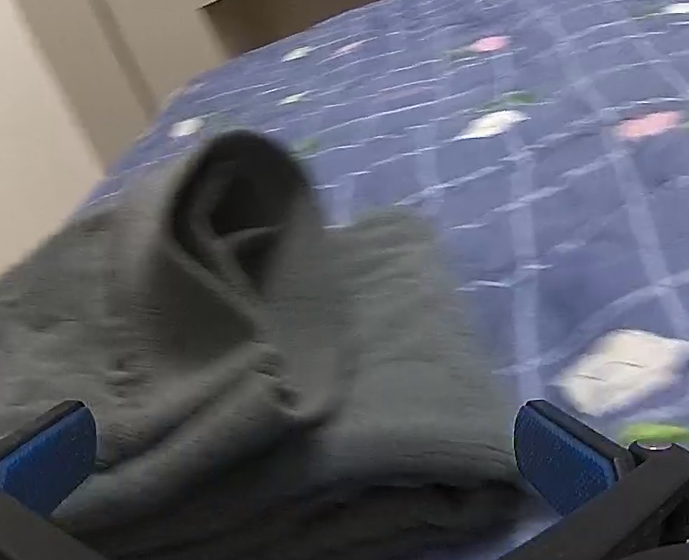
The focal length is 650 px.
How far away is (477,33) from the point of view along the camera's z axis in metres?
0.747

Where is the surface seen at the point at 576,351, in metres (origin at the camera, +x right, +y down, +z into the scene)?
(0.096, 0.030, 0.254)

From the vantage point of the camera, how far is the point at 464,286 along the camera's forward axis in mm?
332

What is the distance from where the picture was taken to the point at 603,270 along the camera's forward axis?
28.1cm

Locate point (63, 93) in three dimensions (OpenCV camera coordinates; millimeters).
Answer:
(-901, -598, 1889)

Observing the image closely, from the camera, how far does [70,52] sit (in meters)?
1.809

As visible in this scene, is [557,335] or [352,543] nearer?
[352,543]

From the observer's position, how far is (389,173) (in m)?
0.487

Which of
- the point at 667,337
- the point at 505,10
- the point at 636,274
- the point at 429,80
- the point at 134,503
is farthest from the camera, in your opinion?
the point at 505,10

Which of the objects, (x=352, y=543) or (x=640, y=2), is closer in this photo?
(x=352, y=543)

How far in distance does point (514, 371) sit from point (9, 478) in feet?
0.709

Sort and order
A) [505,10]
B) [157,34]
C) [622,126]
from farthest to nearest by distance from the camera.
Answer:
[157,34] > [505,10] > [622,126]

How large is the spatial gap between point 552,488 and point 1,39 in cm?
201.8

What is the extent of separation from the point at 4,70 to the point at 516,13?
1.542 metres

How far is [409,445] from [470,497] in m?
0.031

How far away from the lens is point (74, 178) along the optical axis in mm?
1886

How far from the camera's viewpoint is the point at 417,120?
572 millimetres

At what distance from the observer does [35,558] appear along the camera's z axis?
0.060 m

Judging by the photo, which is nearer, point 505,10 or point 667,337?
point 667,337

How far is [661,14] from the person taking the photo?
0.530m

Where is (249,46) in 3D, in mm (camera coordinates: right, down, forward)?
(-300, -745, 1963)

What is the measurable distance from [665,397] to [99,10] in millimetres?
1937

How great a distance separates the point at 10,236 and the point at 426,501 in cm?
166.9
